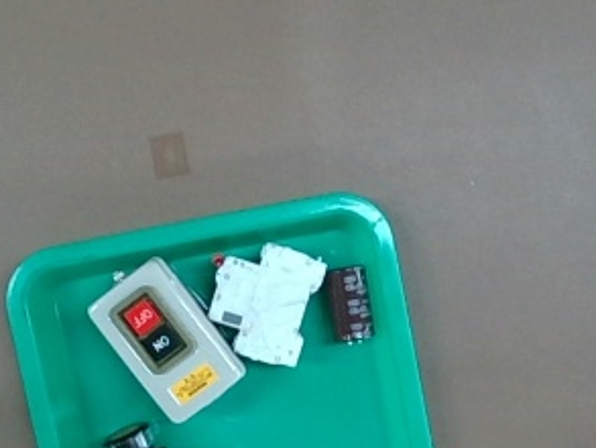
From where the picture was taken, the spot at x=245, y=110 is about 0.562 metres away.
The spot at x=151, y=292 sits 0.502 metres from the camera.
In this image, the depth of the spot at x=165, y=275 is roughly 0.507 metres.
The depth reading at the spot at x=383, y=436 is 0.555 metres.
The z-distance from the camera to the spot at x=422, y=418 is 0.536 metres.
